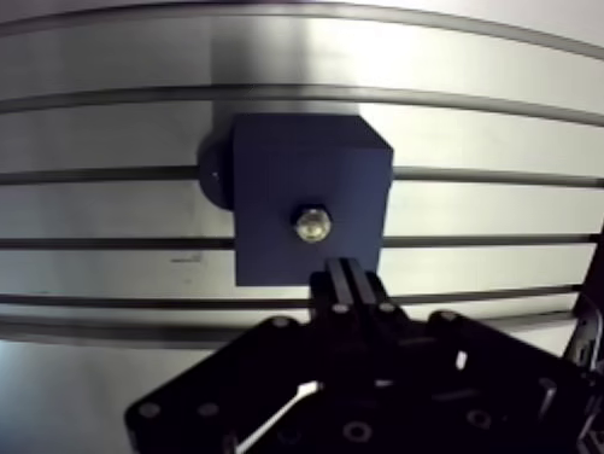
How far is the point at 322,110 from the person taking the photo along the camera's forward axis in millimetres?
269

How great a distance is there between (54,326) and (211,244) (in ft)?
0.488

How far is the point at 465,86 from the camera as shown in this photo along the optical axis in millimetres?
271

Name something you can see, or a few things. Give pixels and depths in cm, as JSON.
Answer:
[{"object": "blue block", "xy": [270, 157], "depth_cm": 20.7}, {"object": "slotted table", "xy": [53, 132], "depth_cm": 25.3}]

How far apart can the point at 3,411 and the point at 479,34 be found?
19.50 inches

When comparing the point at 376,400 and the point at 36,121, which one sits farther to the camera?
the point at 36,121

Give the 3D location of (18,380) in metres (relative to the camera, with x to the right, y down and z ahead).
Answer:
(-0.239, 0.133, 0.325)

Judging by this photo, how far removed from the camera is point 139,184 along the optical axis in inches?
10.90

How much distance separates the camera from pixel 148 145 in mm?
266

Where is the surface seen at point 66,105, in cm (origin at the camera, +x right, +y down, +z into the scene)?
(-14.2, -7.5, 25.0)

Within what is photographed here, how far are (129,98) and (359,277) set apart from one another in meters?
0.183

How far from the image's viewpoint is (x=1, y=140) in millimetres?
250

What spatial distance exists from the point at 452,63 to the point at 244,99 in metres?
0.130

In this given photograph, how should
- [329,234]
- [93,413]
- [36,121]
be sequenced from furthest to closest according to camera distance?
1. [93,413]
2. [36,121]
3. [329,234]

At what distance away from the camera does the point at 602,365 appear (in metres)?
1.797

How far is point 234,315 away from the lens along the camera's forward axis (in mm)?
332

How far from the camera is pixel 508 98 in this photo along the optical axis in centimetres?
27.7

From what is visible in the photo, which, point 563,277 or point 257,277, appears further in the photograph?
point 563,277
